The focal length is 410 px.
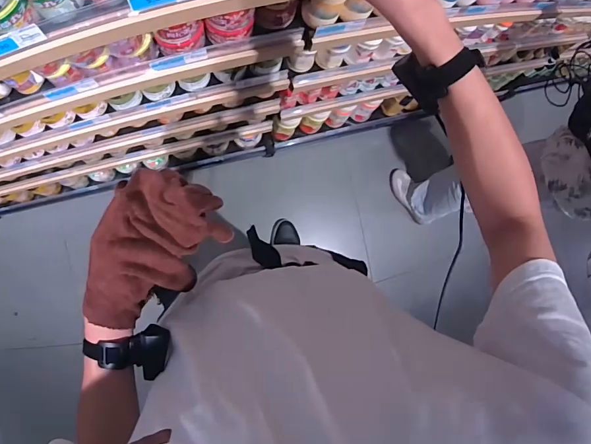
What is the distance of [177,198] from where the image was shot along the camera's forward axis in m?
0.473

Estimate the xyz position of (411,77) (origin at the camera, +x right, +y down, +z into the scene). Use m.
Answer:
(0.139, -0.155, 0.427)

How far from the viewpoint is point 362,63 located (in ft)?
2.926

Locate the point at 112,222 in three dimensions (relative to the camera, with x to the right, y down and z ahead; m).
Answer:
(-0.199, 0.003, 0.411)

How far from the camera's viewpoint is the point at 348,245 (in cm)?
159.3

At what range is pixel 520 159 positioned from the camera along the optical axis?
37.7 centimetres

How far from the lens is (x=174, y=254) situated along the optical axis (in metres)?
0.484

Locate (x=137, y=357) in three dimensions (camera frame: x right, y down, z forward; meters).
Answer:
(-0.183, 0.171, 0.448)

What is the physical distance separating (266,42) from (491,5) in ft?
1.626

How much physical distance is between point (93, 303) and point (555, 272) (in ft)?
1.599

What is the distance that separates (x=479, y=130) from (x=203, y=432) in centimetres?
36.3

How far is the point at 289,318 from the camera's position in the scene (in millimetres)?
385

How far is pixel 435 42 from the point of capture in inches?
14.39

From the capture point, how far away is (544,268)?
1.083ft

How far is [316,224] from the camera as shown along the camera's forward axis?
1568 millimetres
